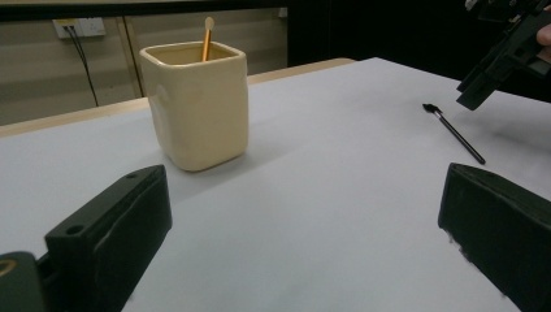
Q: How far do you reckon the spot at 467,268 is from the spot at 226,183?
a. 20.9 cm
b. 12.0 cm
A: a
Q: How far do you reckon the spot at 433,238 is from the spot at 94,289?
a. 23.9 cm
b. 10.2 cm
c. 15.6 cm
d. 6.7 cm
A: a
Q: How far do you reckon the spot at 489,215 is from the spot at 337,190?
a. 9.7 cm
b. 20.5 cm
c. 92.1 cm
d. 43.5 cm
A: b
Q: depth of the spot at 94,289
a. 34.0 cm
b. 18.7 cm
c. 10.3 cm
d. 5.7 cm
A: d
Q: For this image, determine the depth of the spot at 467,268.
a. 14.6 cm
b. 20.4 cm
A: b
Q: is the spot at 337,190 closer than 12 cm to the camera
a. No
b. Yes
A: a
